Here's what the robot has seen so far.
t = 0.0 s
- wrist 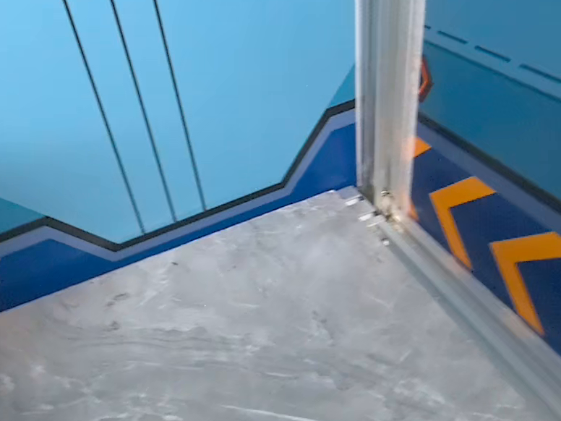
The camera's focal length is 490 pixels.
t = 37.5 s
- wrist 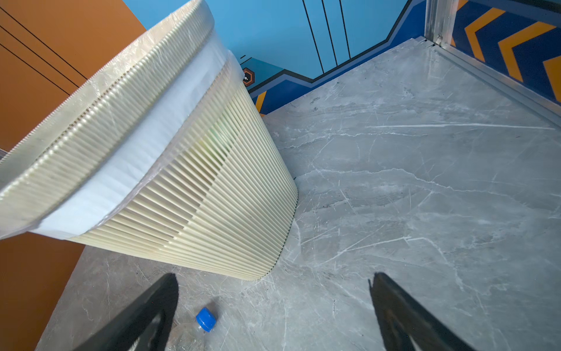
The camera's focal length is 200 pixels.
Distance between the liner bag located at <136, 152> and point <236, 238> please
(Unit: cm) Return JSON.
{"estimate_cm": 14.3}
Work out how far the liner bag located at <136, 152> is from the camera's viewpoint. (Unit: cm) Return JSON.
{"estimate_cm": 12.9}
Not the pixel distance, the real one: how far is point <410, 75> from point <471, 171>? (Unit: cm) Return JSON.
{"estimate_cm": 23.4}
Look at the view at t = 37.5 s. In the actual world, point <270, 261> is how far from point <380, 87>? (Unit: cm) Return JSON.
{"estimate_cm": 40.7}
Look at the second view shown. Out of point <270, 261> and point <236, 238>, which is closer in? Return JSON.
{"estimate": "point <236, 238>"}
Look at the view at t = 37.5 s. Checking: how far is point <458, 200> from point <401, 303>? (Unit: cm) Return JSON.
{"estimate_cm": 27.7}
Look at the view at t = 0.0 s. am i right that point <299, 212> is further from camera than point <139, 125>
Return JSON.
{"estimate": true}
